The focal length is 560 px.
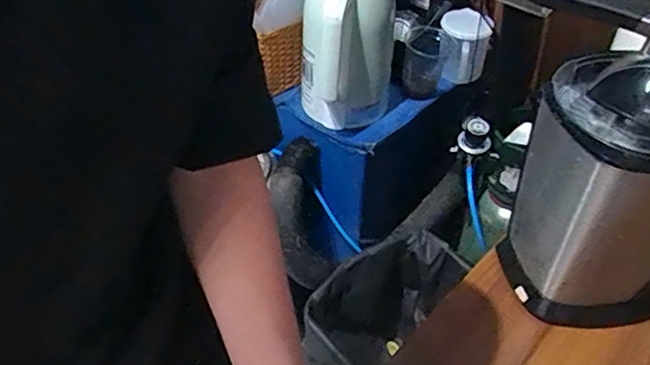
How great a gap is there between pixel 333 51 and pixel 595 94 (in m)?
0.452

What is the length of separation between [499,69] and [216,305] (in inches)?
32.82

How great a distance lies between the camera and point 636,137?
0.452 m

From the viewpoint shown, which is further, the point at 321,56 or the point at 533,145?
the point at 321,56

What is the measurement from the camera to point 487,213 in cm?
102.5

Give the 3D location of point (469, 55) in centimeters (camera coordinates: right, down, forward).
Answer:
(26.8, -23.6, 104.0)

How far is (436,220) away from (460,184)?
9.5cm

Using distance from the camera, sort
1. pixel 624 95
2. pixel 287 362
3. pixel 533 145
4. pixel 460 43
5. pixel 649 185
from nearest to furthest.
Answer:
pixel 287 362 → pixel 649 185 → pixel 624 95 → pixel 533 145 → pixel 460 43

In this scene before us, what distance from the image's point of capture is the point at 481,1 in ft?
3.218

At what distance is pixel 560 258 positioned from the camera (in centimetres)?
51.5

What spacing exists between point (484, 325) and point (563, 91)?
236 millimetres

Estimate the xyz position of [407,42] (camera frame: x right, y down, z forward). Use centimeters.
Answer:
(15.2, -25.8, 102.5)

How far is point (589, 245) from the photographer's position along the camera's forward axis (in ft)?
1.606

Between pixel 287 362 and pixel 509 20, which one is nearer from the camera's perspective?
pixel 287 362

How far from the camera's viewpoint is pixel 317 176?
1.075 metres

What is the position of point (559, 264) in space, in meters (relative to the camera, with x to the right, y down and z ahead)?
(0.214, 0.074, 0.520)

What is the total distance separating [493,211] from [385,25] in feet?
1.256

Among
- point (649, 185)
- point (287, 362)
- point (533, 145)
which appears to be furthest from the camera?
point (533, 145)

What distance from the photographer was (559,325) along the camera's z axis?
55.4 cm

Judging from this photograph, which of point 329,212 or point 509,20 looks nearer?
point 509,20

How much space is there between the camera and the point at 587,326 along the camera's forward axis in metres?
0.556

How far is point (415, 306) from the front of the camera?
119.0 centimetres

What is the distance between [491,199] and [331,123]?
12.50 inches
